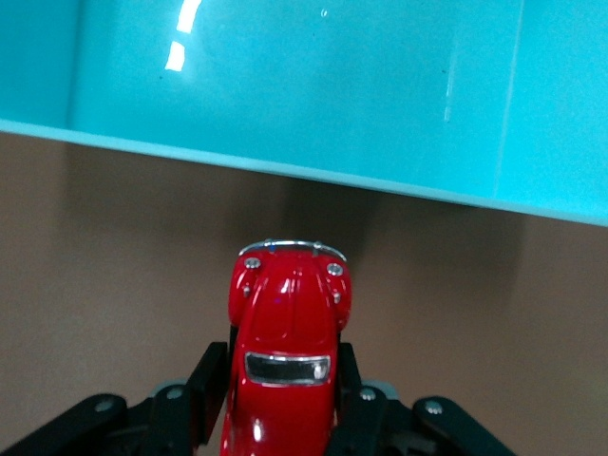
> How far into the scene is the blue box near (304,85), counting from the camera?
247 mm or so.
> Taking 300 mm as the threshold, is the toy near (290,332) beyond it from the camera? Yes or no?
No
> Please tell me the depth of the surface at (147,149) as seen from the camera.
Around 136 mm.
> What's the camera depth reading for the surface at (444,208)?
Roughly 263 mm from the viewpoint.
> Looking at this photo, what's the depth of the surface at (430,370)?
275 mm from the camera.
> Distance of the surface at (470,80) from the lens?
262 mm, roughly.
